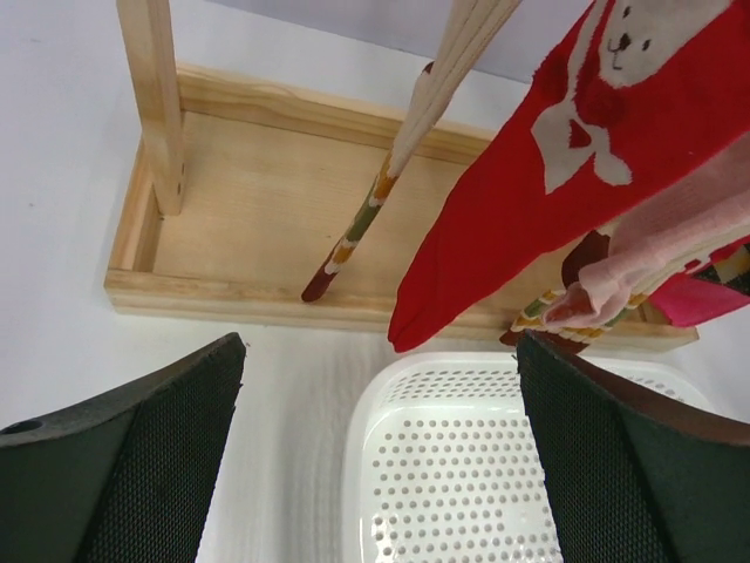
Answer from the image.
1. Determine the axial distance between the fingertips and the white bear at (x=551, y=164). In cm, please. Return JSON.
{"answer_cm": 6.7}
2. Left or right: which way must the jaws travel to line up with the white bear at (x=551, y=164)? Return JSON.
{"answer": "right"}
